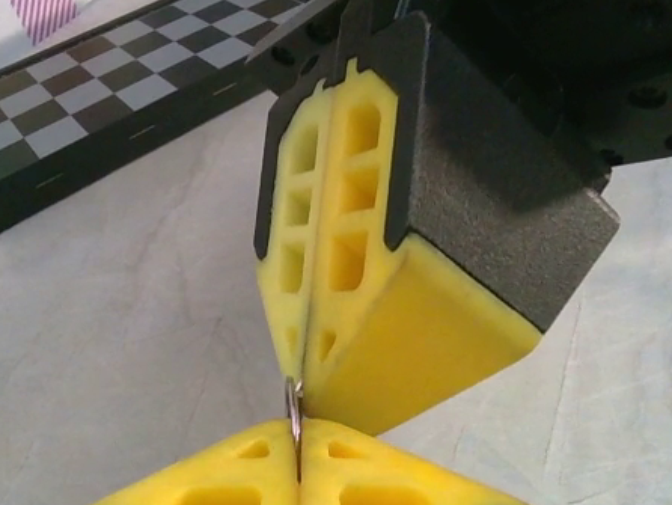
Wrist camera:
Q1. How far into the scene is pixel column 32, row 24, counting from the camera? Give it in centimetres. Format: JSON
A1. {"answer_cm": 67.0}

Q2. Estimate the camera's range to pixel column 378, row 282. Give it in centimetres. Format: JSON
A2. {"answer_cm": 9.3}

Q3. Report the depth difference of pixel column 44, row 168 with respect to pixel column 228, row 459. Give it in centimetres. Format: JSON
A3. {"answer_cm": 34.5}

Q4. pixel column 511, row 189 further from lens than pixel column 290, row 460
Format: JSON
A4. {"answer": true}

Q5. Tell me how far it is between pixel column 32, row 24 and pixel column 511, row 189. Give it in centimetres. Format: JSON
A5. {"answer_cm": 73.8}

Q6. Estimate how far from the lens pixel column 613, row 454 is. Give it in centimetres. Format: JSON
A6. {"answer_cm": 27.3}

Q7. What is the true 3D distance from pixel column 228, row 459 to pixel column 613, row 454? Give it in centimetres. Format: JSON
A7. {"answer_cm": 24.7}

